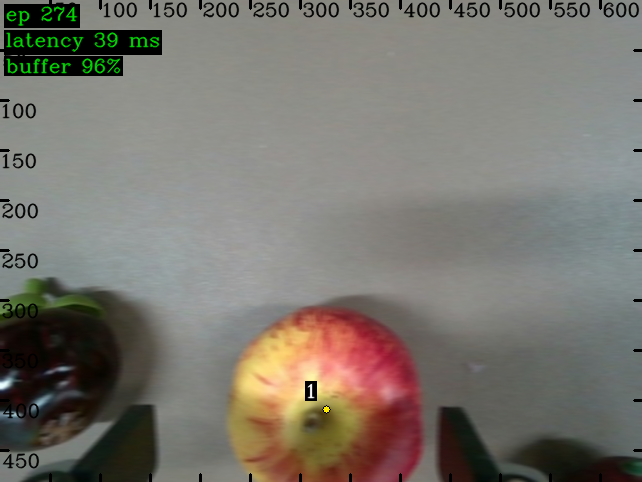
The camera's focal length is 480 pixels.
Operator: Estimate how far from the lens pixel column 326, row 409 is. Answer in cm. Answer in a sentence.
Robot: The distance from the camera to pixel column 326, row 409 comes out to 16.2 cm.
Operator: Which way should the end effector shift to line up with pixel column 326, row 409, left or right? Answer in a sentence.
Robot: In the photo, pixel column 326, row 409 is found to the right of the gripper.
